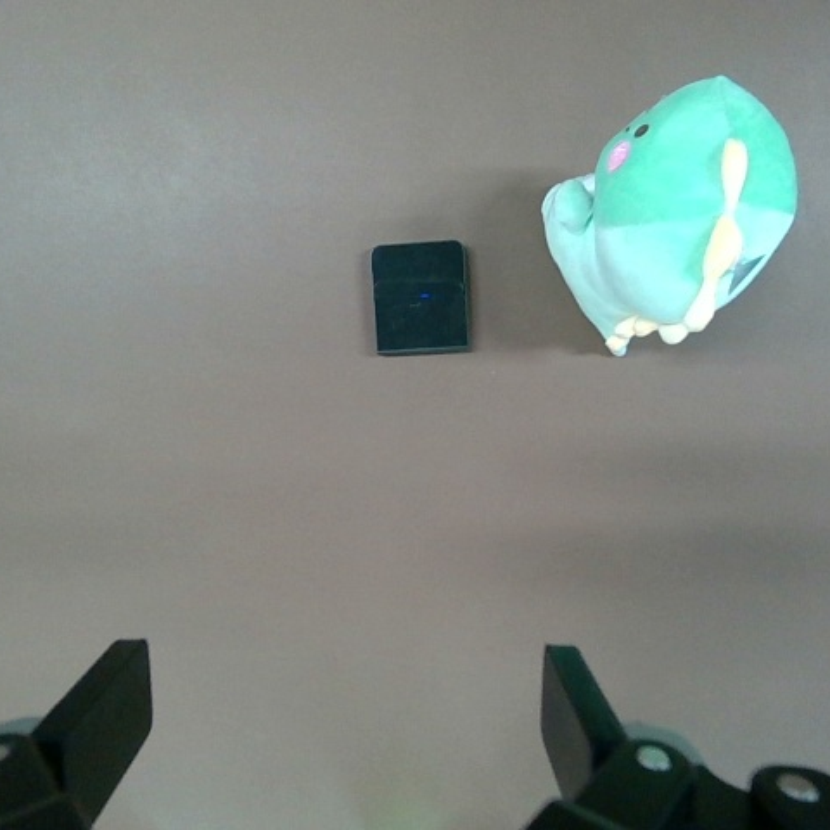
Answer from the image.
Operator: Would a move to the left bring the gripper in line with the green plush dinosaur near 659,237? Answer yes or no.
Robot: No.
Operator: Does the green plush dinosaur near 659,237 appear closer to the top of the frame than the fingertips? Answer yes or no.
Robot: Yes.
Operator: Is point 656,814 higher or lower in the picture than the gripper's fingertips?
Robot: Lower.
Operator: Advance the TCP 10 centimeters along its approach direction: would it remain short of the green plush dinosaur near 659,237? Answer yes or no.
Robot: Yes.
